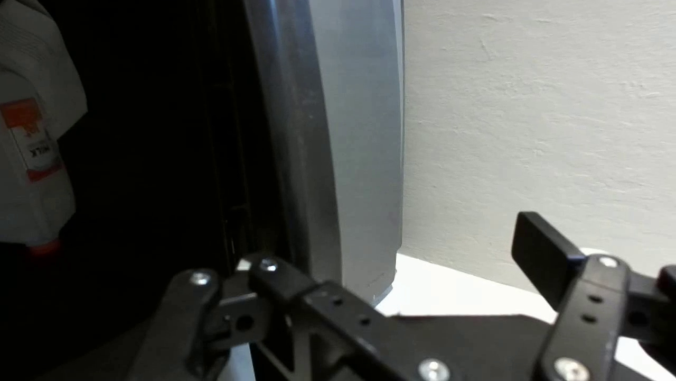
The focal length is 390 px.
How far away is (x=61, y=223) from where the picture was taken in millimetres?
590

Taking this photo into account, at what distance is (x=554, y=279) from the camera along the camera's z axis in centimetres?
13.2

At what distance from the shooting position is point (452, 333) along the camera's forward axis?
0.294 feet

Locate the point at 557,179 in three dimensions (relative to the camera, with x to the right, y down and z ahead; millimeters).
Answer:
(296, -17, 526)

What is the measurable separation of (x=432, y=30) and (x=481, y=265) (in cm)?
37.1

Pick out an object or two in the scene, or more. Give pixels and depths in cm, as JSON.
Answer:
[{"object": "white milk jug", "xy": [31, 174], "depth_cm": 52.8}]

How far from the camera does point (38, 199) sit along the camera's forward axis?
54.4 centimetres

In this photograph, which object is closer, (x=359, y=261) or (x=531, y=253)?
(x=531, y=253)

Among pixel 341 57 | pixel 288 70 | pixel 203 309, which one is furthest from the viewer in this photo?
pixel 341 57

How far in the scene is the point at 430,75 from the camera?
590 mm

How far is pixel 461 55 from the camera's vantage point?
556mm

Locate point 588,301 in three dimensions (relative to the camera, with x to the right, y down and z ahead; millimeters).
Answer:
(58, 26, 91)

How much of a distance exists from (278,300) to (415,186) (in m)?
0.58

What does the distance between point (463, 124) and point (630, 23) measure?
0.22 meters

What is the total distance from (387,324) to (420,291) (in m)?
0.54

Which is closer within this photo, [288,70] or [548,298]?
[548,298]

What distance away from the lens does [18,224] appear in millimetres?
551

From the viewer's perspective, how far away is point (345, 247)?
48.1cm
